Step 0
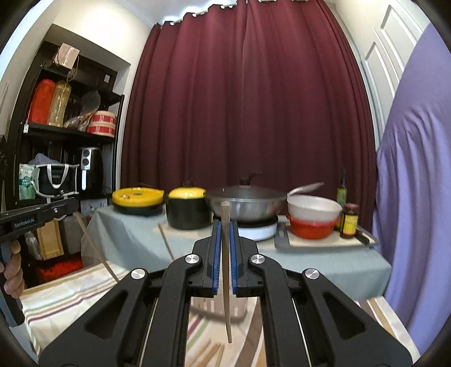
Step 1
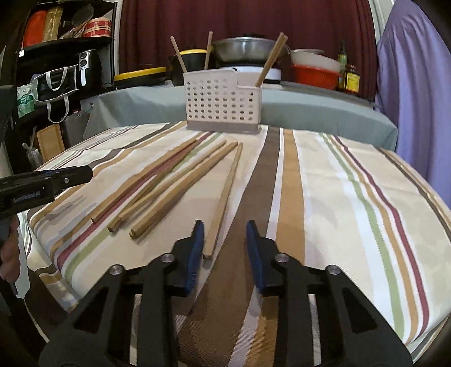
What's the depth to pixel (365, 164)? 247 mm
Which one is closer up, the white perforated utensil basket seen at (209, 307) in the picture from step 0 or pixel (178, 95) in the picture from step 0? the white perforated utensil basket seen at (209, 307) in the picture from step 0
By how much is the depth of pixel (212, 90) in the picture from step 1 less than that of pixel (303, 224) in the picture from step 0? 189 mm
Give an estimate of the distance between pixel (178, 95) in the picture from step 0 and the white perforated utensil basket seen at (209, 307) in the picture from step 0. 1230 mm
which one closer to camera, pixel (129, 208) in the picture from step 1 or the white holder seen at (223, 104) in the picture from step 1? pixel (129, 208) in the picture from step 1
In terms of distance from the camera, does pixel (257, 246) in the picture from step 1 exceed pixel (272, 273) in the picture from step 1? yes
